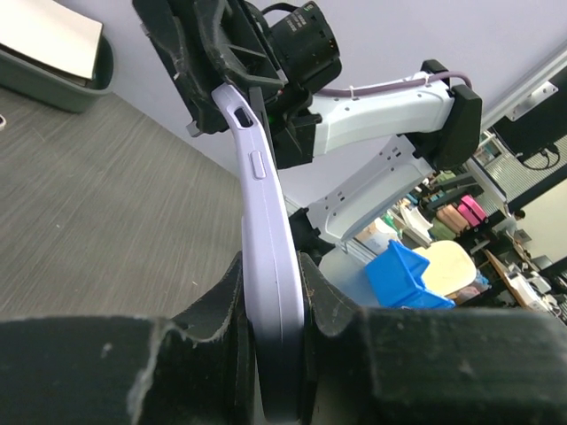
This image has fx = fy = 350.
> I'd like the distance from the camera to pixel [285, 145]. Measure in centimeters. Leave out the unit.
35.7
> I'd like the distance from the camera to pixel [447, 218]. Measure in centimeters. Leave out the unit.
428.0
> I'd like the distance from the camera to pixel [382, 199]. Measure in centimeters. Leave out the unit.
52.3
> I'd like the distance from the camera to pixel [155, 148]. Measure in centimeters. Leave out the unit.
67.4
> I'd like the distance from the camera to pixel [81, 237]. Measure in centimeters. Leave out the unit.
43.8
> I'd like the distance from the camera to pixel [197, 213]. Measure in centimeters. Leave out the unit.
63.0
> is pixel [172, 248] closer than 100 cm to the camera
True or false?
true
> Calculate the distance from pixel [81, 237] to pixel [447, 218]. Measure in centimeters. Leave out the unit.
446.7
